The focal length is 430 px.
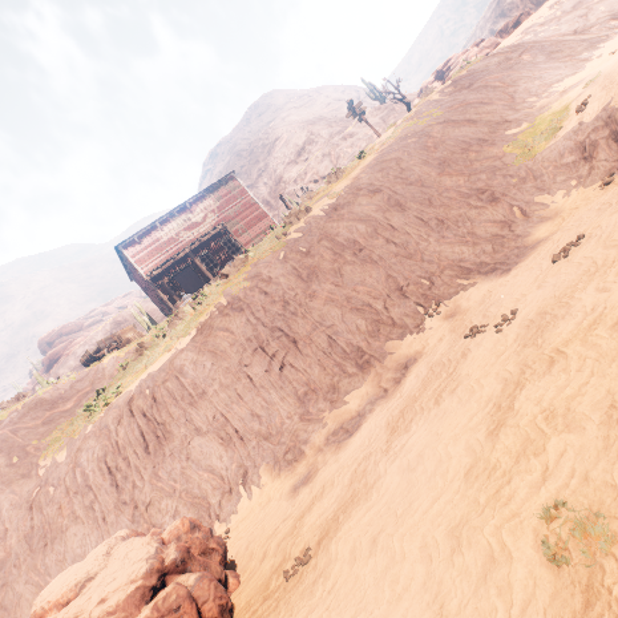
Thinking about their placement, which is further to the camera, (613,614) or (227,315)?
(227,315)

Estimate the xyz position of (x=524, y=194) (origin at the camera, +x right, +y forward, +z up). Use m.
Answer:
(6.67, 12.63, 3.57)

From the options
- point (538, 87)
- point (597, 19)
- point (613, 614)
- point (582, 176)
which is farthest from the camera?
point (597, 19)

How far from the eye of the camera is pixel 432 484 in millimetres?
5466

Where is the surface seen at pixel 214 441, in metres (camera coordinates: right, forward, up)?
(-2.58, 12.24, -3.60)

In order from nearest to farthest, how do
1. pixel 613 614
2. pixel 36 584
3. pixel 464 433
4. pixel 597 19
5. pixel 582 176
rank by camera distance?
pixel 613 614, pixel 464 433, pixel 582 176, pixel 36 584, pixel 597 19

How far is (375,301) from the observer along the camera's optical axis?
506 inches

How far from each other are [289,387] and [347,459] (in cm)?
431

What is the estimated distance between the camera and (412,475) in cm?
604

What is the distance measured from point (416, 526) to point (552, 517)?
1.75 m

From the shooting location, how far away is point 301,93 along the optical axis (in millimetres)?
71467

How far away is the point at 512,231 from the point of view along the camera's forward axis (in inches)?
473

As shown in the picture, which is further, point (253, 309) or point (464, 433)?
point (253, 309)

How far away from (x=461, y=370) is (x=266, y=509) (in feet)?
17.3

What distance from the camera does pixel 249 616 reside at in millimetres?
6452

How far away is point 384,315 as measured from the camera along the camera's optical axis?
12464 mm

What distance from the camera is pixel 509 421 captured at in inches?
205

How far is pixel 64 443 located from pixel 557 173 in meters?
18.5

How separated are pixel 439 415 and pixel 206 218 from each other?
27.5m

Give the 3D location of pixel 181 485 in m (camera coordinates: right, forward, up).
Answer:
(-3.35, 11.88, -4.61)

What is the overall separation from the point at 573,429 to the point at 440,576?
1903 mm

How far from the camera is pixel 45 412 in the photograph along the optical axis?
19.4 meters
